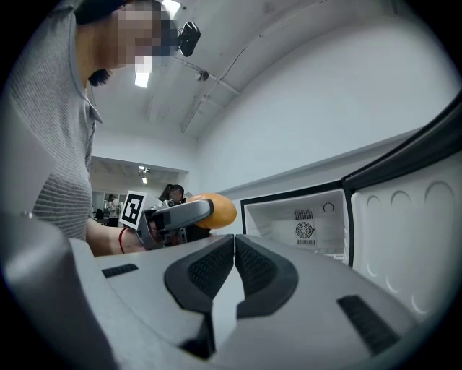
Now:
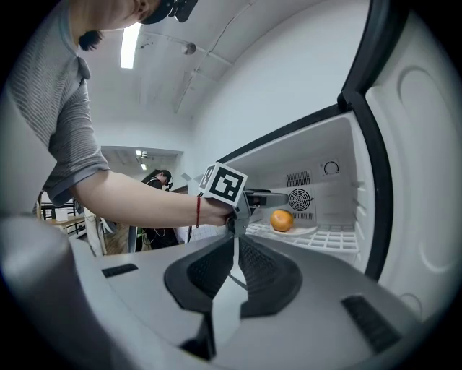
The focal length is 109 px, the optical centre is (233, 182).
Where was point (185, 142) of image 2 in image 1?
[190, 162]
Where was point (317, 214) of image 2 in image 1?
[317, 241]
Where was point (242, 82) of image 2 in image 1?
[249, 113]
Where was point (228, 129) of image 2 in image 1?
[235, 156]
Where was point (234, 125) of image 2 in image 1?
[241, 153]
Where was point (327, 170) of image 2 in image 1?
[325, 208]
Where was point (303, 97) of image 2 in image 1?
[305, 133]
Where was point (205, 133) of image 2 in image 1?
[211, 156]
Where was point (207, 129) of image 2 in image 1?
[213, 153]
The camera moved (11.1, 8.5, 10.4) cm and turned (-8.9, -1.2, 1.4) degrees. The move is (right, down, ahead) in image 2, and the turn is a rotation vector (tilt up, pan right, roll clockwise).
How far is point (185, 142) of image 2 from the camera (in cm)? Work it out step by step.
Match in image 1: (190, 162)
Lens distortion: small
Without the rotation = (190, 162) rotated by (8.9, 1.2, -1.4) degrees = (190, 145)
Disparity in x = 190 - 185 = 5 px, too small to triangulate
Estimated depth ≈ 236.1 cm
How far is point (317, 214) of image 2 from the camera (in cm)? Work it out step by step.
Match in image 1: (317, 241)
Lens distortion: too large to triangulate
Estimated depth ≈ 30.8 cm
